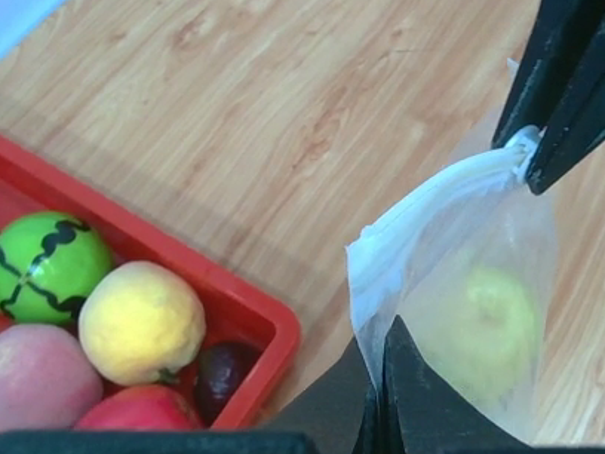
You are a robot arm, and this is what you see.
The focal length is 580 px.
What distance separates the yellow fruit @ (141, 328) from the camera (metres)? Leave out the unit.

0.357

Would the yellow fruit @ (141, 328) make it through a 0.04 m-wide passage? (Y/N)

N

